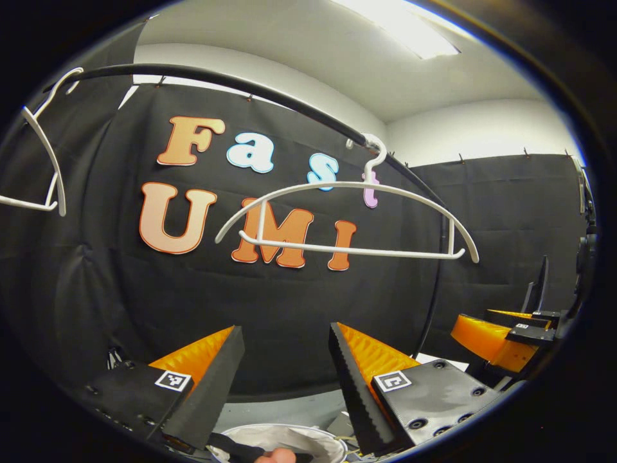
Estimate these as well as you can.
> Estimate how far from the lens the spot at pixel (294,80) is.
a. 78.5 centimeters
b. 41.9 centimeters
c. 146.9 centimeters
c.
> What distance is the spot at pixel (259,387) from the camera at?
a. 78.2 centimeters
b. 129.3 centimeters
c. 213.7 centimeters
a.
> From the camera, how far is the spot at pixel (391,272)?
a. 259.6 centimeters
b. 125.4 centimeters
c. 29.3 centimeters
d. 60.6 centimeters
b.
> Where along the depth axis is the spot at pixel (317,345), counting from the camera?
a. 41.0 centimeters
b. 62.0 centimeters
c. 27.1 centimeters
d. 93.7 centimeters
d.
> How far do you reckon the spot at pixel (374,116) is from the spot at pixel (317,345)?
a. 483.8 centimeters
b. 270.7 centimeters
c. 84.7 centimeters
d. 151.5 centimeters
b.
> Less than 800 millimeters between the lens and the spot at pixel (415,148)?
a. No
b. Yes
a.
